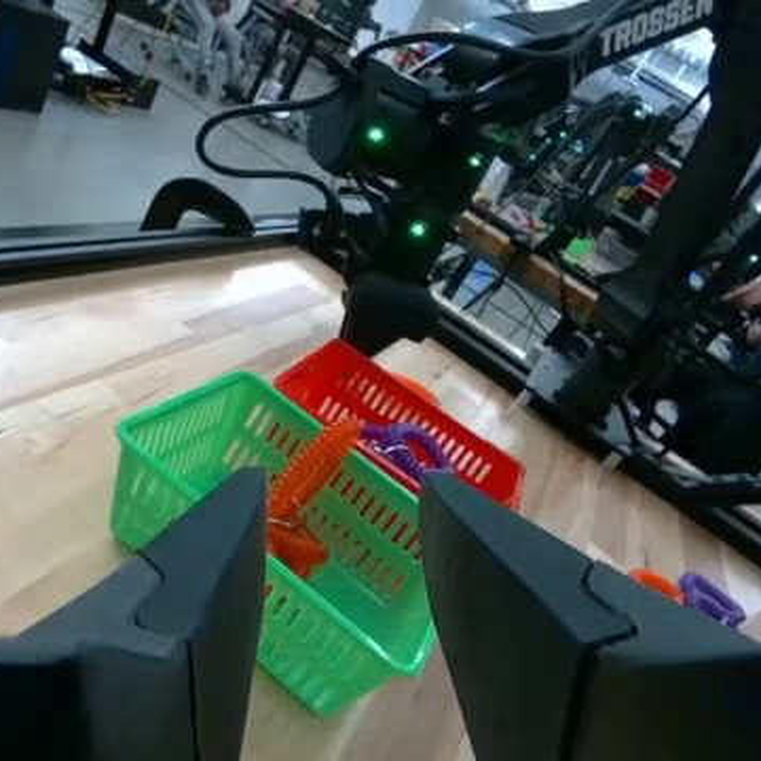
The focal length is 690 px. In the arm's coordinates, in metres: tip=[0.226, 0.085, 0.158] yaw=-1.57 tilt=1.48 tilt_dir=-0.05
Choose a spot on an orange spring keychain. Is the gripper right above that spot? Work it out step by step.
Orange spring keychain: pixel (292, 542)
Spot straight below the gripper: below the image
Error right in the image ≈ 0.054 m
Error up in the image ≈ 0.168 m
Image right, in the arm's axes = (cos(yaw), sin(yaw)) = (cos(-1.57), sin(-1.57)) = (0.001, -1.000)
Image up, in the arm's axes = (-sin(yaw), cos(yaw)) = (1.000, 0.001)
Move = error right × image right + error up × image up = 0.054 × (0.001, -1.000) + 0.168 × (1.000, 0.001) = (0.168, -0.054) m
Target = tip + move = (0.226, 0.085) + (0.168, -0.054) = (0.394, 0.031) m
Distance to move = √(0.168² + (-0.054)²) = 0.176 m
Lined up (within 0.02 m)? 0.176 ≥ 0.02, so no
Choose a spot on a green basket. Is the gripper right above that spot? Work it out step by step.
Green basket: pixel (347, 630)
Spot straight below the gripper: below the image
Error right in the image ≈ 0.064 m
Error up in the image ≈ 0.094 m
Image right, in the arm's axes = (cos(yaw), sin(yaw)) = (cos(-1.57), sin(-1.57)) = (0.001, -1.000)
Image up, in the arm's axes = (-sin(yaw), cos(yaw)) = (1.000, 0.001)
Move = error right × image right + error up × image up = 0.064 × (0.001, -1.000) + 0.094 × (1.000, 0.001) = (0.094, -0.064) m
Target = tip + move = (0.226, 0.085) + (0.094, -0.064) = (0.320, 0.021) m
Distance to move = √(0.094² + (-0.064)²) = 0.114 m
Lined up (within 0.02 m)? 0.114 ≥ 0.02, so no
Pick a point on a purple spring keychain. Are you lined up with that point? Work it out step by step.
Purple spring keychain: pixel (396, 436)
Spot straight below the gripper: below the image
Error right in the image ≈ 0.108 m
Error up in the image ≈ 0.267 m
Image right, in the arm's axes = (cos(yaw), sin(yaw)) = (cos(-1.57), sin(-1.57)) = (0.001, -1.000)
Image up, in the arm's axes = (-sin(yaw), cos(yaw)) = (1.000, 0.001)
Move = error right × image right + error up × image up = 0.108 × (0.001, -1.000) + 0.267 × (1.000, 0.001) = (0.267, -0.108) m
Target = tip + move = (0.226, 0.085) + (0.267, -0.108) = (0.493, -0.023) m
Distance to move = √(0.267² + (-0.108)²) = 0.288 m
Lined up (within 0.02 m)? 0.288 ≥ 0.02, so no
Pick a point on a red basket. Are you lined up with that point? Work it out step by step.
Red basket: pixel (335, 383)
Spot straight below the gripper: below the image
Error right in the image ≈ 0.075 m
Error up in the image ≈ 0.328 m
Image right, in the arm's axes = (cos(yaw), sin(yaw)) = (cos(-1.57), sin(-1.57)) = (0.001, -1.000)
Image up, in the arm's axes = (-sin(yaw), cos(yaw)) = (1.000, 0.001)
Move = error right × image right + error up × image up = 0.075 × (0.001, -1.000) + 0.328 × (1.000, 0.001) = (0.328, -0.075) m
Target = tip + move = (0.226, 0.085) + (0.328, -0.075) = (0.554, 0.010) m
Distance to move = √(0.328² + (-0.075)²) = 0.336 m
Lined up (within 0.02 m)? 0.336 ≥ 0.02, so no
